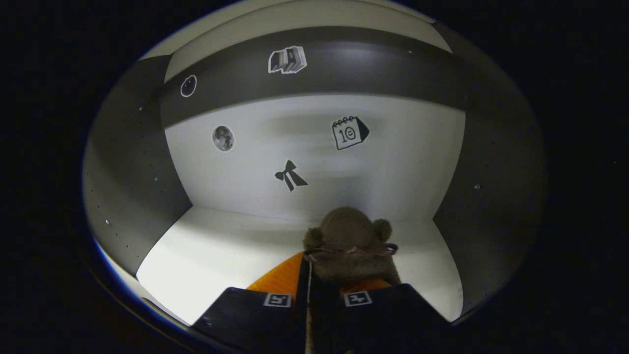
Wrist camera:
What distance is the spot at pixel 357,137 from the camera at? The spot at pixel 357,137 sits 16.5cm from the camera.
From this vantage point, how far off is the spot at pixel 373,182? The range from the camera to the spot at pixel 373,182 is 19.3cm.
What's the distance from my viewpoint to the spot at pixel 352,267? Seen from the camera, the spot at pixel 352,267 lies at a depth of 9.1cm.
